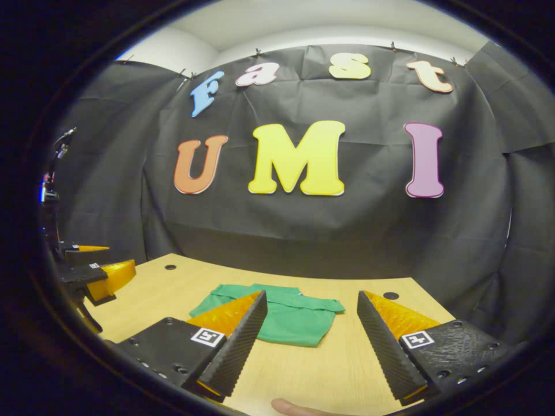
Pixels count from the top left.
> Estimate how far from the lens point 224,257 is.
Roughly 29.0 in.
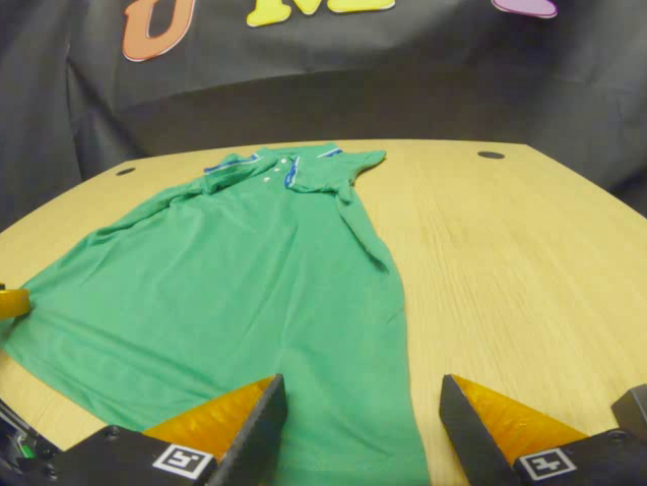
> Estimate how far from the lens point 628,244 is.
Roughly 9.3 in.
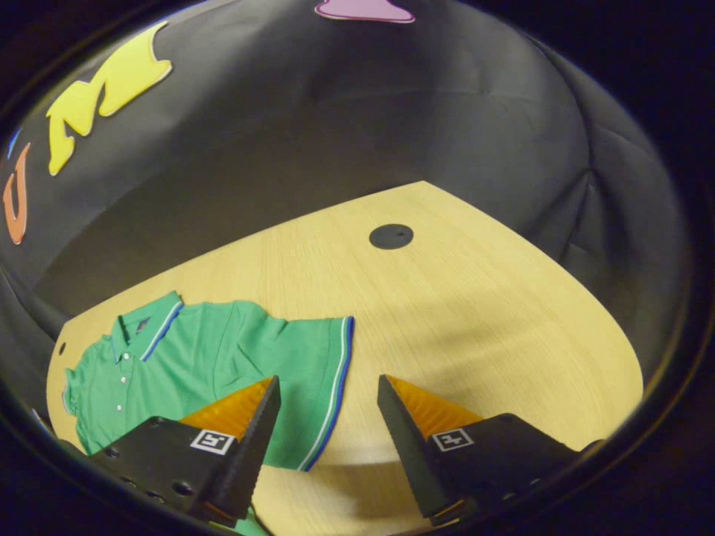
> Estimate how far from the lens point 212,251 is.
Roughly 13.9 in.
